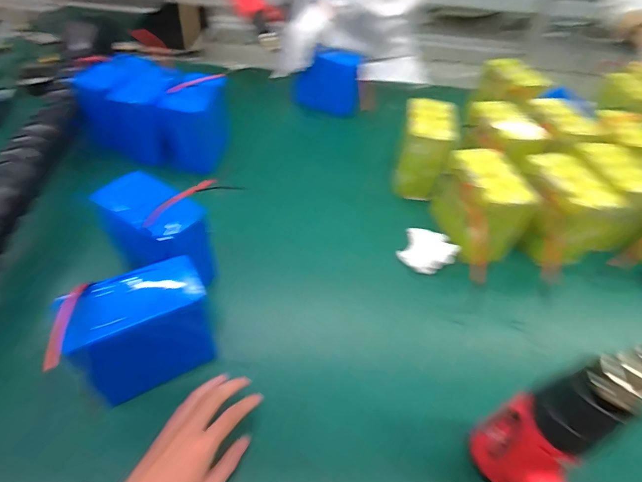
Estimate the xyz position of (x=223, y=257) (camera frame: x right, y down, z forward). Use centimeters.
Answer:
(-19.1, 3.2, 73.3)

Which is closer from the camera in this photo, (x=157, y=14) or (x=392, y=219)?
(x=392, y=219)

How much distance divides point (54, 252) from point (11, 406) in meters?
0.223

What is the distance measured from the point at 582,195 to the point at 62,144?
88.5cm

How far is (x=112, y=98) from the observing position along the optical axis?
67.8cm

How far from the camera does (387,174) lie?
807mm

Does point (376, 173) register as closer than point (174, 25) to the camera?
Yes

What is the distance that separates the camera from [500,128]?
0.709m

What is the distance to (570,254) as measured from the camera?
643 millimetres

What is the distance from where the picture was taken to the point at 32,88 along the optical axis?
0.893 meters

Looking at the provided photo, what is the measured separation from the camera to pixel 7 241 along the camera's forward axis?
540mm

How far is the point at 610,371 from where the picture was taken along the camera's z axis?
29.2 centimetres

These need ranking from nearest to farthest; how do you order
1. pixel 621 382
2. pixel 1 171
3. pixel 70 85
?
pixel 621 382
pixel 1 171
pixel 70 85

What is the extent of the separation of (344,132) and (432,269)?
0.339 m

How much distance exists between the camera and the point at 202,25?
88.57 inches

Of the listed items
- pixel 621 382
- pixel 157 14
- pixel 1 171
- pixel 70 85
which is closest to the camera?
pixel 621 382

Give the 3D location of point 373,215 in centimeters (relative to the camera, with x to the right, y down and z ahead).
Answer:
(11.3, -5.5, 81.6)

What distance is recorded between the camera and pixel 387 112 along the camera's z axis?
0.866 m

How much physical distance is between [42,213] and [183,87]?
0.312 m

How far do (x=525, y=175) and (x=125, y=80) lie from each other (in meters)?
0.729

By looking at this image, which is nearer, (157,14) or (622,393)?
(622,393)

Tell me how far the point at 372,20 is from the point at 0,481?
1.217 meters

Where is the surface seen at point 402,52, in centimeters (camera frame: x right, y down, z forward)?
(24.5, -56.7, 113.0)
